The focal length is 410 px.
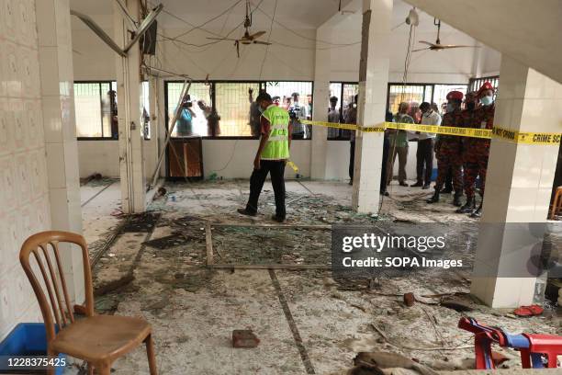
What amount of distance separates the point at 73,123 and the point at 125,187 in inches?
115

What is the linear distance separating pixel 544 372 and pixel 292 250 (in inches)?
120

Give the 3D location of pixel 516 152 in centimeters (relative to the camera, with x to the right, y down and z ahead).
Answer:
(171, -26, 299)

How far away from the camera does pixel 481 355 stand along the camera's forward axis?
86.8 inches

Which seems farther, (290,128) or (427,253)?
(290,128)

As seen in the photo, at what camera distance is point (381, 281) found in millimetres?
3748

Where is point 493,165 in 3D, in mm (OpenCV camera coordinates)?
(1684, -171, 3268)

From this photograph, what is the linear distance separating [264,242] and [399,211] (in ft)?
8.62

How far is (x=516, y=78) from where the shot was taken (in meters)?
2.98

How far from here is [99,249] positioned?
4344mm

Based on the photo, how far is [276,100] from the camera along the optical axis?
884 cm

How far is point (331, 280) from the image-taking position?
3736mm

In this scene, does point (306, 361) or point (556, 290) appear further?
point (556, 290)

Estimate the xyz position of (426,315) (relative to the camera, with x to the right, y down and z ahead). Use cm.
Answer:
(110, 97, 312)

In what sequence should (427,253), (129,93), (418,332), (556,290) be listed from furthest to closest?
(129,93) → (427,253) → (556,290) → (418,332)

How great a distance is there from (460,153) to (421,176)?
204 centimetres

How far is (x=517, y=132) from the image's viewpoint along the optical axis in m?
2.97

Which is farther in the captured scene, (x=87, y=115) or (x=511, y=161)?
(x=87, y=115)

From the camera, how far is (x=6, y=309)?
7.09 feet

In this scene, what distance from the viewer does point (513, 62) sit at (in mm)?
3010

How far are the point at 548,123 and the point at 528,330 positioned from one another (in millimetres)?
1484

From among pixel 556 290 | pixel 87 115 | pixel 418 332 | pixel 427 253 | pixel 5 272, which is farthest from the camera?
pixel 87 115

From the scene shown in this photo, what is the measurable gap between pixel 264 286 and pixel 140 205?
9.84 feet
